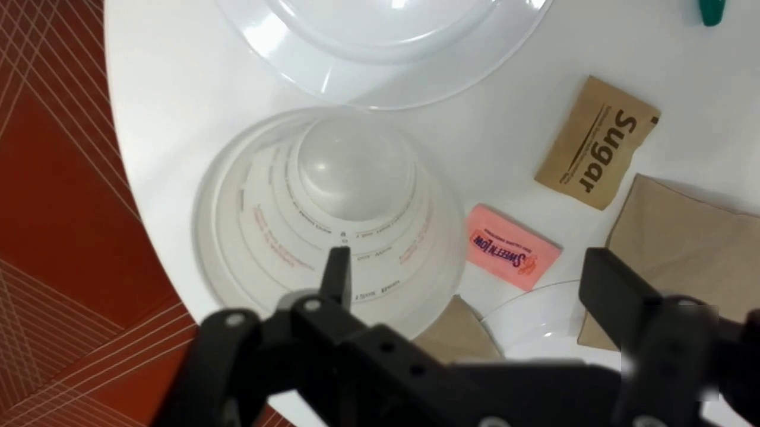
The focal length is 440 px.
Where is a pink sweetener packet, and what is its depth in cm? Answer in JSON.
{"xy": [507, 251], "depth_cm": 26.4}
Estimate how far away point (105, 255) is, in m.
0.565
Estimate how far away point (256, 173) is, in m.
0.248
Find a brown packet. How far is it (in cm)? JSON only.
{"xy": [608, 126], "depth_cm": 23.8}
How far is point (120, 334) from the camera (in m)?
0.606
